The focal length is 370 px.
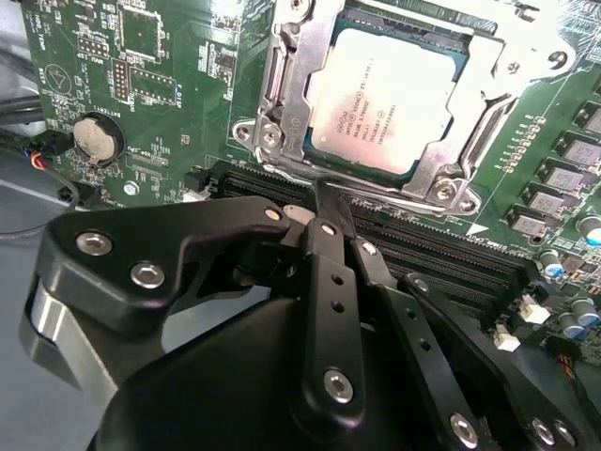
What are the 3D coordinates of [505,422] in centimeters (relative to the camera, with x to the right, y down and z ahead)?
(4.8, 4.6, 8.5)

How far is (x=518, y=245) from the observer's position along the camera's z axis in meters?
0.15

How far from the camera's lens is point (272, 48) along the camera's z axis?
0.13 m

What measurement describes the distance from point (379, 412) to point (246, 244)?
0.06 m

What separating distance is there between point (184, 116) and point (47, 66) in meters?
0.06

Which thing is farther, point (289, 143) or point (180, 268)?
point (289, 143)

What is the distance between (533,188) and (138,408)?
5.66 inches

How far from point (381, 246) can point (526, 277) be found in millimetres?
59

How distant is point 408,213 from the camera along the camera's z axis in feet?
0.52

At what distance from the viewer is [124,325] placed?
0.225 feet

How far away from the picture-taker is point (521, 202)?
0.14m

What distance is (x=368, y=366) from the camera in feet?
0.27

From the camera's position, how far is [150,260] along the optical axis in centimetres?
7.6

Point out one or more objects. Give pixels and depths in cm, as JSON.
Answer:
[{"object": "green motherboard", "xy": [170, 104], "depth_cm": 15.5}, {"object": "coin battery", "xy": [99, 138], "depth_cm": 16.5}, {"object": "cpu", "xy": [385, 99], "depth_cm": 12.6}]

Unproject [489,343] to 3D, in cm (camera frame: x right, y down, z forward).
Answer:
(5.4, 3.4, 10.5)

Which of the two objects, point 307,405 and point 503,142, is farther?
point 503,142

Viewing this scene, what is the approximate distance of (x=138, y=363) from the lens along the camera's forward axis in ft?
0.22

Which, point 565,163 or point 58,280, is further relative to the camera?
point 565,163
